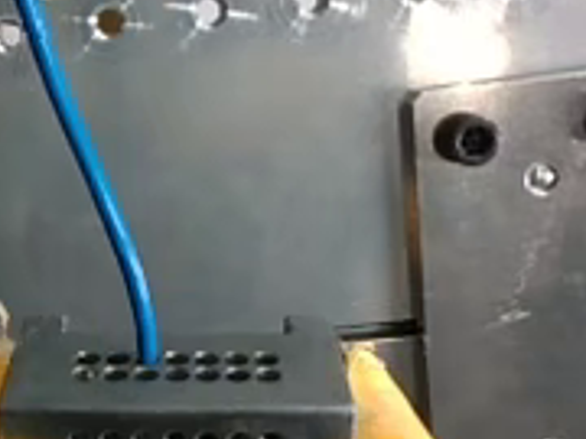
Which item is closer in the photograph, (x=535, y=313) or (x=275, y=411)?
(x=275, y=411)

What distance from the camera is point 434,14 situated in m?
0.200

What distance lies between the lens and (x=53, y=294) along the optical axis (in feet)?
0.649

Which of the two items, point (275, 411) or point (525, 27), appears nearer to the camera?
point (275, 411)

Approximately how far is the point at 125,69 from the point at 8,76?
23 millimetres

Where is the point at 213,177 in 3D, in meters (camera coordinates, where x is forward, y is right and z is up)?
(0.199, -0.016, 0.009)

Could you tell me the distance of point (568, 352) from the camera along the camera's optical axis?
8.47 inches

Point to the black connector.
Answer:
(177, 382)

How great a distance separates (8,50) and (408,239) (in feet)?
0.295

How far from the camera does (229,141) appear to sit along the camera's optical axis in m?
0.198

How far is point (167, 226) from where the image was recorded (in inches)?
7.83

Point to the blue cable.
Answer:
(56, 76)

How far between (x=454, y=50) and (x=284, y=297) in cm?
6.0

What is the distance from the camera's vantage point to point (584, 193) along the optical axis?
0.208 metres

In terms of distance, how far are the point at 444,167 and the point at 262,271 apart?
0.042m

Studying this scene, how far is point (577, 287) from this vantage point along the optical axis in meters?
0.212

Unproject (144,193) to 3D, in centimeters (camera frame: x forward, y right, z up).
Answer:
(19.7, -3.0, 0.5)

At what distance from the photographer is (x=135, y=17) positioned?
189mm

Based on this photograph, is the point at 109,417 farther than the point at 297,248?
No
